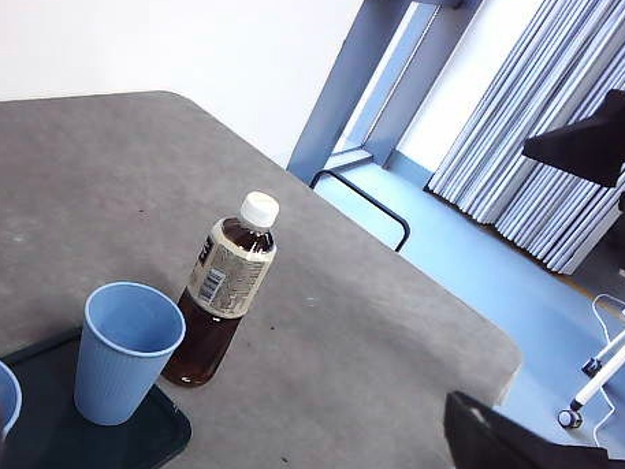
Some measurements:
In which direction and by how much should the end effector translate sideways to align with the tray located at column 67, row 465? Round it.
Looks like 13 cm left.
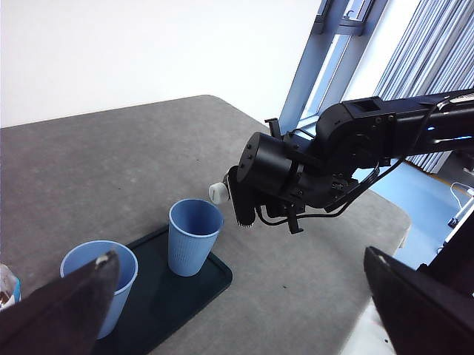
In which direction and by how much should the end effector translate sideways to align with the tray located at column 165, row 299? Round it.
Looks like 12 cm left.
